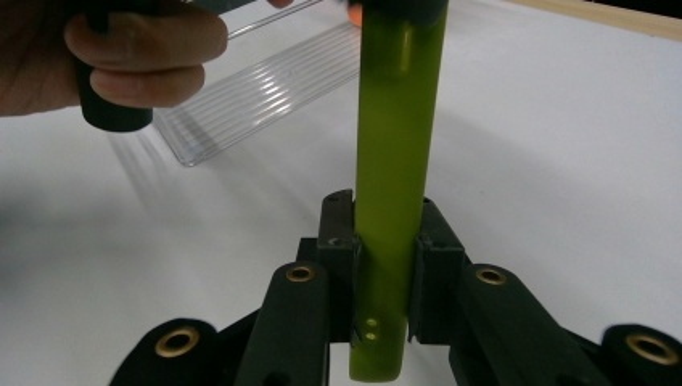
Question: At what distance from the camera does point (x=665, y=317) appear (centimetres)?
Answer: About 15.0 centimetres

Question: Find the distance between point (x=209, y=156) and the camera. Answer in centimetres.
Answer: About 26.0 centimetres

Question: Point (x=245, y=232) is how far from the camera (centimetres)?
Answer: About 20.9 centimetres

